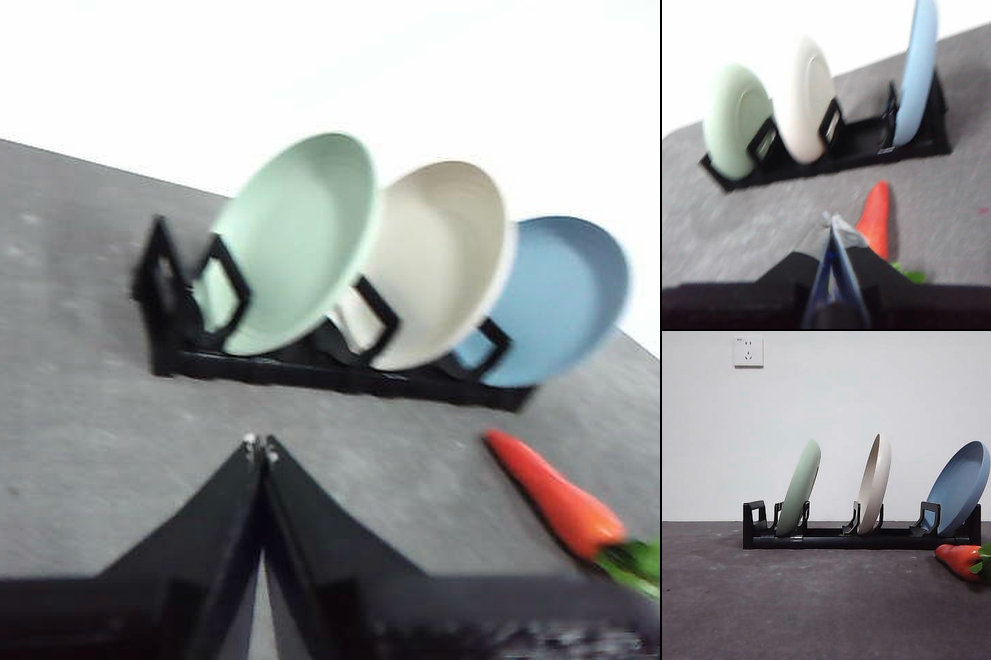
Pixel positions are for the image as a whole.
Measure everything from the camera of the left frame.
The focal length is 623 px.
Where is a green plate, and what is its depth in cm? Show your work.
Position in the image: (299, 241)
Opposite edges: (215, 333), (367, 151)
Apparent span = sqrt((367 - 215)**2 + (333 - 151)**2) = 237 px
Physical span ~ 18.5 cm
Depth = focal length * physical span / apparent span = 623 * 18.5 / 237 = 48.6 cm
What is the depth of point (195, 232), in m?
0.733
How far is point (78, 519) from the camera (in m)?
0.342
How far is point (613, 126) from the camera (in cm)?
103.6
